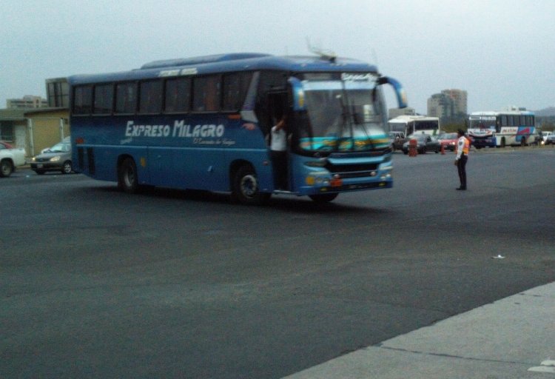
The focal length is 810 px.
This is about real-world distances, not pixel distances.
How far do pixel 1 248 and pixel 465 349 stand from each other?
8.92 meters

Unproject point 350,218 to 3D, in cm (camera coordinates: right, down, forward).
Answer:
(150, 60, 1677)

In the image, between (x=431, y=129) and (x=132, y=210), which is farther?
(x=431, y=129)

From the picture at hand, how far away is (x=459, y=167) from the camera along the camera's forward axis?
2419 cm

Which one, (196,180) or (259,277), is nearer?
(259,277)

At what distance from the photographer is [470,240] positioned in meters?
13.3

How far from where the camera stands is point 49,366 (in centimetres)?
637

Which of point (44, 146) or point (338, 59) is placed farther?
point (44, 146)

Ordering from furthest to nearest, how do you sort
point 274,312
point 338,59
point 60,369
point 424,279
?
point 338,59 → point 424,279 → point 274,312 → point 60,369

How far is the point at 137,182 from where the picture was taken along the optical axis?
2281cm

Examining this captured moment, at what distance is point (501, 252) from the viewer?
12.1m

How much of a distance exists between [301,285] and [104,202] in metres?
12.3

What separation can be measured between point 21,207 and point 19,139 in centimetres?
3427

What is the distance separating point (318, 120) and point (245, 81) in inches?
92.3

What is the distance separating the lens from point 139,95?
22.3 meters

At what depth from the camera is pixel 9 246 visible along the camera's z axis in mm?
13453

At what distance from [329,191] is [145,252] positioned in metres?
5.79

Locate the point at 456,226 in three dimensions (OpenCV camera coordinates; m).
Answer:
(3.35, 0.70, 15.25)

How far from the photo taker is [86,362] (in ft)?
21.2

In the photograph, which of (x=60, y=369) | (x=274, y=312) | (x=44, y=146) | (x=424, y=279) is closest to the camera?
(x=60, y=369)

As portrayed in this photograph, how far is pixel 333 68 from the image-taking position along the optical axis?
17828 mm

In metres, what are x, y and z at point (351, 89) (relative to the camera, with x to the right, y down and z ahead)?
(1.64, -2.19, 17.92)

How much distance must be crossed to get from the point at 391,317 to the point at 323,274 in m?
2.54
